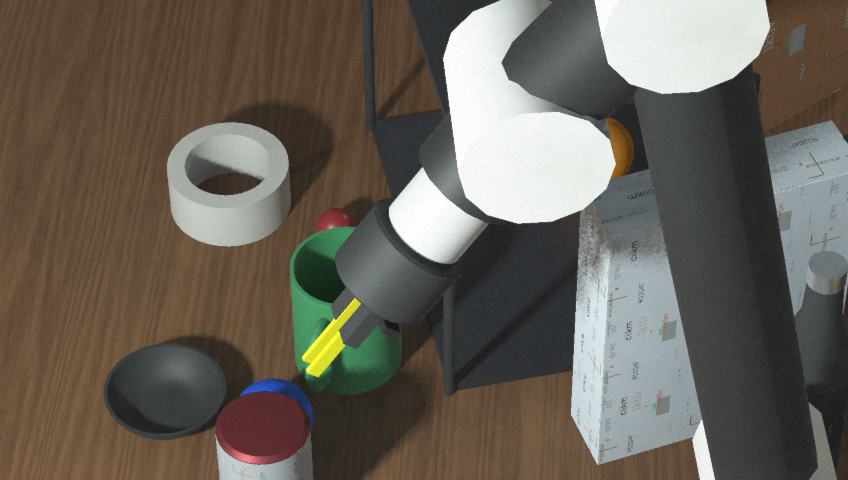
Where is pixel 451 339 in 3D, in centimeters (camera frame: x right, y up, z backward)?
(2.2, -8.1, -229.6)

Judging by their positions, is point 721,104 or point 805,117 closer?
point 721,104

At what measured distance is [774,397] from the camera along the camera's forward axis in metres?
1.997

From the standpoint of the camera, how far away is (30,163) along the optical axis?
8.341 feet

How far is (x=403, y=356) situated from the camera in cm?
237.8

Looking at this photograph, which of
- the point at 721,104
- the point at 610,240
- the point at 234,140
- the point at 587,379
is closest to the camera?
the point at 721,104

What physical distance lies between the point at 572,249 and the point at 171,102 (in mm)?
414

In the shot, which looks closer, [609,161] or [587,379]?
[609,161]

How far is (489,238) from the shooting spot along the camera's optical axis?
8.078 ft

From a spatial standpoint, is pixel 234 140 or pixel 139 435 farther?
pixel 234 140

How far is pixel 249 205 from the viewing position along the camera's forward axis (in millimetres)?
2438

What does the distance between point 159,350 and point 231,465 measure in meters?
0.205

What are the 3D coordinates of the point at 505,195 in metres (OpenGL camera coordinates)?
(0.054, 0.029, -1.853)

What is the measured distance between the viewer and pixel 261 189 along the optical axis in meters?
2.449

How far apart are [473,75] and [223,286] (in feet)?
2.098

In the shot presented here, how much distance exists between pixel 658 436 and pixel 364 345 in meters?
0.252

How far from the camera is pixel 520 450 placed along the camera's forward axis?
7.566 feet

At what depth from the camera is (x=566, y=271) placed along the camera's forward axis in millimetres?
2434

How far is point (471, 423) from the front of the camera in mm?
2326

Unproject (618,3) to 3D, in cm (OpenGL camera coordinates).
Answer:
(11.7, 14.2, -168.8)

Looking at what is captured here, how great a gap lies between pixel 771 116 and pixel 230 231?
50.6 centimetres

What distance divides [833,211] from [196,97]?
68.9 centimetres

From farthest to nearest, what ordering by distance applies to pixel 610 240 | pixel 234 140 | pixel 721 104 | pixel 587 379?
1. pixel 234 140
2. pixel 587 379
3. pixel 610 240
4. pixel 721 104
